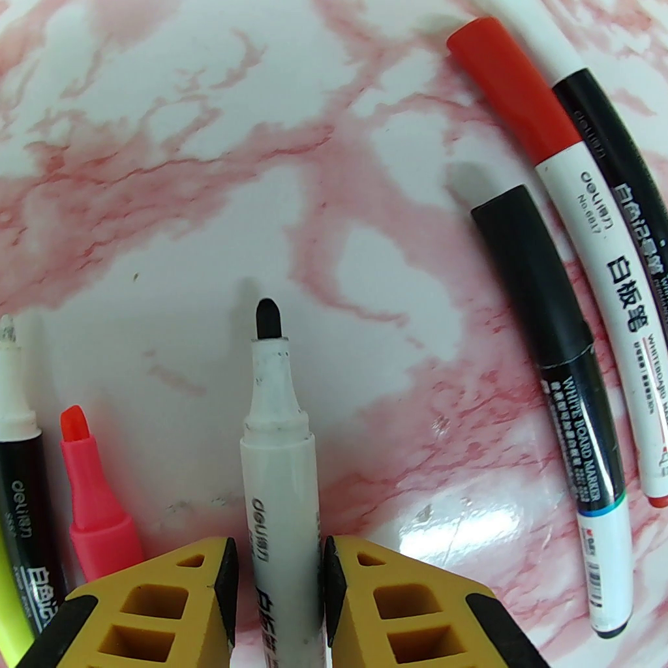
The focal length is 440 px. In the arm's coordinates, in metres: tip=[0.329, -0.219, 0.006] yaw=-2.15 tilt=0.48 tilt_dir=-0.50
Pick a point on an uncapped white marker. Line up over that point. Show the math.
Uncapped white marker: pixel (275, 456)
Where the gripper would land: (255, 539)
Error right in the picture ≈ 0.005 m
Error up in the picture ≈ 0.024 m
Picture right, in the arm's axes = (cos(yaw), sin(yaw)) = (cos(-2.15), sin(-2.15)) = (-0.547, -0.837)
Picture up, in the arm's axes = (-sin(yaw), cos(yaw)) = (0.837, -0.547)
Move = error right · picture right + error up · picture up = 0.005 · (-0.547, -0.837) + 0.024 · (0.837, -0.547) = (0.017, -0.017) m
Target = tip + move = (0.329, -0.219) + (0.017, -0.017) = (0.346, -0.236) m
Length of the move = √(0.017² + (-0.017)²) = 0.024 m
Lined up already (within 0.02 m)? 0.024 ≥ 0.02, so no
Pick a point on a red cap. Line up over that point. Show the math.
Red cap: pixel (516, 98)
Where the gripper would land: (255, 539)
Error right in the picture ≈ 0.061 m
Error up in the picture ≈ 0.101 m
Picture right, in the arm's axes = (cos(yaw), sin(yaw)) = (cos(-2.15), sin(-2.15)) = (-0.547, -0.837)
Picture up, in the arm's axes = (-sin(yaw), cos(yaw)) = (0.837, -0.547)
Move = error right · picture right + error up · picture up = 0.061 · (-0.547, -0.837) + 0.101 · (0.837, -0.547) = (0.051, -0.106) m
Target = tip + move = (0.329, -0.219) + (0.051, -0.106) = (0.380, -0.325) m
Length of the move = √(0.051² + (-0.106)²) = 0.118 m
Lined up already (within 0.02 m)? 0.118 ≥ 0.02, so no
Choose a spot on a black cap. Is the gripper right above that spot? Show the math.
Black cap: pixel (525, 261)
Where the gripper would land: (255, 539)
Error right in the picture ≈ 0.056 m
Error up in the picture ≈ 0.061 m
Picture right, in the arm's axes = (cos(yaw), sin(yaw)) = (cos(-2.15), sin(-2.15)) = (-0.547, -0.837)
Picture up, in the arm's axes = (-sin(yaw), cos(yaw)) = (0.837, -0.547)
Move = error right · picture right + error up · picture up = 0.056 · (-0.547, -0.837) + 0.061 · (0.837, -0.547) = (0.020, -0.080) m
Target = tip + move = (0.329, -0.219) + (0.020, -0.080) = (0.349, -0.299) m
Length of the move = √(0.020² + (-0.080)²) = 0.082 m
Lined up (within 0.02 m)? 0.082 ≥ 0.02, so no
